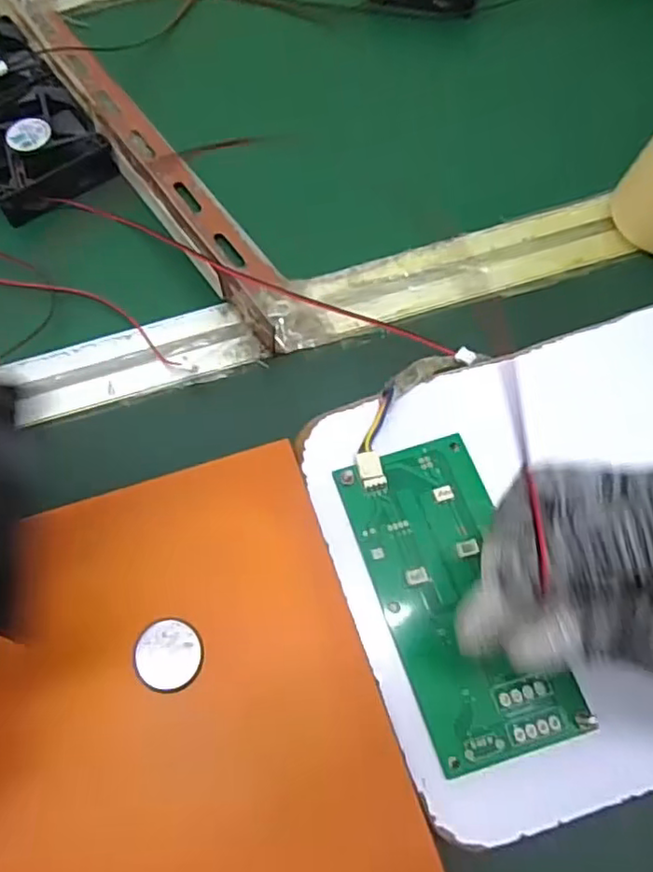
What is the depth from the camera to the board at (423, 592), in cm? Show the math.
Edges: (406, 449), (522, 755)
True span across the line of sight: about 14.3 cm
Span in pixels = sqrt((522 - 406)^2 + (755 - 449)^2) = 327 px
Focal length: about 620 px
Distance from the camera = focal length * true span / span in pixels = 620 * 14.3 / 327 = 27.1 cm
